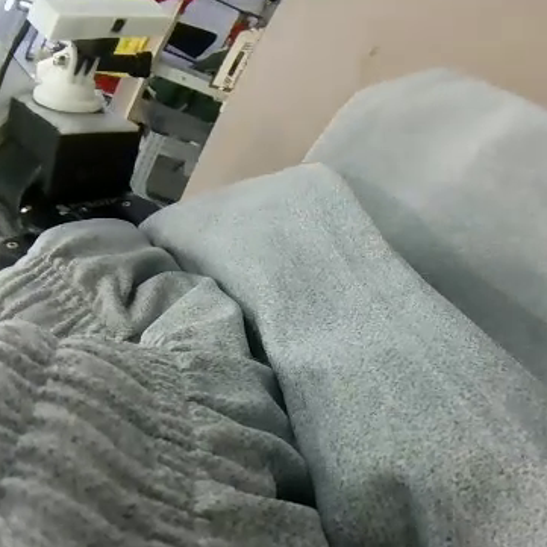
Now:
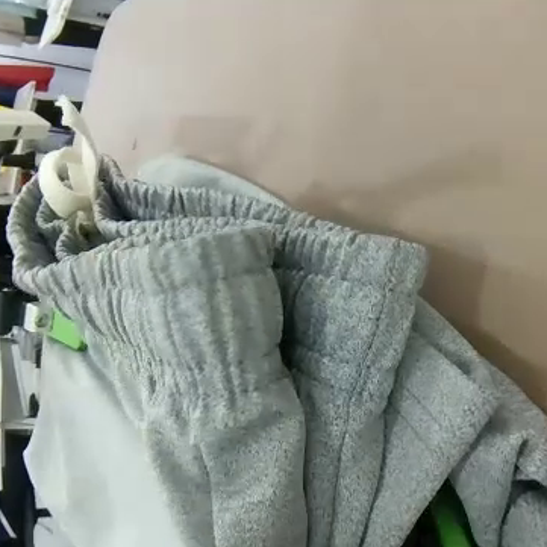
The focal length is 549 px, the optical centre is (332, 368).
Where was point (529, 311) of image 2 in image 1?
out of view
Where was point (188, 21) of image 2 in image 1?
out of view
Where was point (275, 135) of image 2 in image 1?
out of view
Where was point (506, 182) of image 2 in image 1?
out of view
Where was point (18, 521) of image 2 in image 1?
hidden
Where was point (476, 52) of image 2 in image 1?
out of view
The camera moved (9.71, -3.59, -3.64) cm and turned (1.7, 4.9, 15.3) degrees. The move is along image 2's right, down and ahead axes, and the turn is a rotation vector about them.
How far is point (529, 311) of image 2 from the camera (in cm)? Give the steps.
In image 1: out of view, so can't triangulate
Depth ≈ 13.4 cm
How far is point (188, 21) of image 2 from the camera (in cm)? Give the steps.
In image 1: out of view, so can't triangulate
Depth ≈ 33.0 cm
